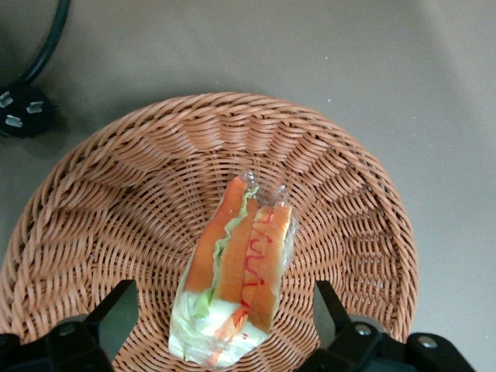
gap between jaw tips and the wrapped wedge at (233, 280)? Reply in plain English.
1.1 centimetres, roughly.

